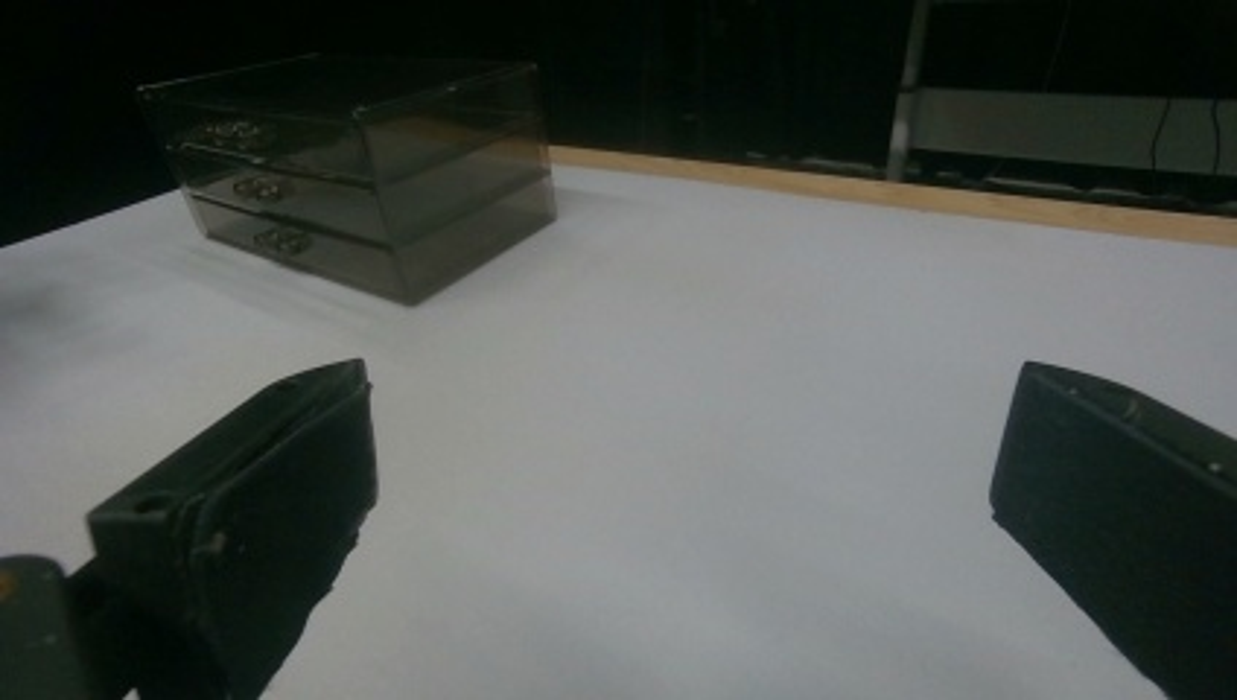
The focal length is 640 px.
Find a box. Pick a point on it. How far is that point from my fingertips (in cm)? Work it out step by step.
Where the fingertips would meet: at (667, 386), depth ≈ 11.2 cm
Box: at (357, 164), depth ≈ 31.3 cm
Ahead = object depth - fingertip depth = 31.3 - 11.2 = 20.1 cm
Right of the fingertips ≈ -13.8 cm
Down from the fingertips ≈ -9.8 cm
Straight-line distance = sqrt(ahead^2 + right^2 + down^2) = sqrt(20.1^2 + (-13.8)^2 + (-9.8)^2) = 26.3 cm
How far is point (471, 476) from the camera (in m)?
0.241
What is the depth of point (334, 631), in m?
0.192
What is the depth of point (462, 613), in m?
0.193
